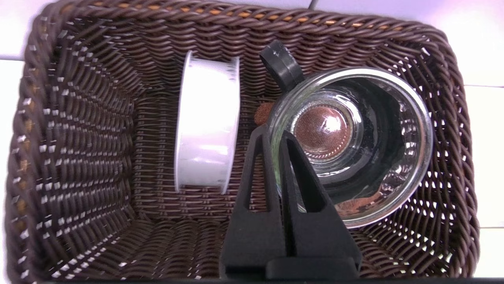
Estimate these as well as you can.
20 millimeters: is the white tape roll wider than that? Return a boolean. true
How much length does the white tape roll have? about 88 millimeters
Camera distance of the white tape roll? about 162 millimeters
